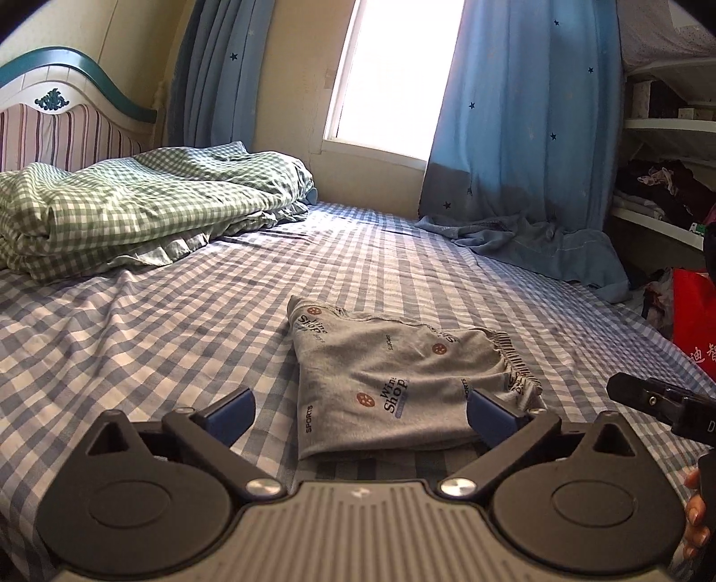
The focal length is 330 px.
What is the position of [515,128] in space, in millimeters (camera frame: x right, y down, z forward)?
(721, -852, 1268)

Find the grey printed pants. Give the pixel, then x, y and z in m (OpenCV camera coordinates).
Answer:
[403, 381], at (0.039, 0.067, 0.307)

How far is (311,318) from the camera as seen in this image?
36.0 centimetres

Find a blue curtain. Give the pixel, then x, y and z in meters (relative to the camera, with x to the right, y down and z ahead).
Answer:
(519, 134), at (0.741, -0.821, 1.276)

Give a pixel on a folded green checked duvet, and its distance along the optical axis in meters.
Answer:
(134, 211), 0.463 meters

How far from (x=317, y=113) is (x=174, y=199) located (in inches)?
39.84

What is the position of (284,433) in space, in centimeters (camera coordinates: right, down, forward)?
(-6.4, 10.2, 25.8)

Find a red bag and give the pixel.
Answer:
[694,323]

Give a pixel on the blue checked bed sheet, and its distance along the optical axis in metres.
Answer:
(157,349), 0.312 metres

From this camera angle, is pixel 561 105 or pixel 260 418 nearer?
pixel 260 418

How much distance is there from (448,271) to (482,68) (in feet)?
3.688

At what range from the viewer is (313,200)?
1318 millimetres

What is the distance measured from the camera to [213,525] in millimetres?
45

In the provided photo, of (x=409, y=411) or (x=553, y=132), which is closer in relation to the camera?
(x=409, y=411)

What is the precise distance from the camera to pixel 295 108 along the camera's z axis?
4.226ft

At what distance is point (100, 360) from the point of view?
10.02 inches

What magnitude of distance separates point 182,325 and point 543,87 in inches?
66.84

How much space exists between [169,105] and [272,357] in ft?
4.824

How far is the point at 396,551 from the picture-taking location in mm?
43

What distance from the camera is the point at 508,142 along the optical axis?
1293 millimetres

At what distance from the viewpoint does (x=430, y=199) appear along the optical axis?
140.9 centimetres
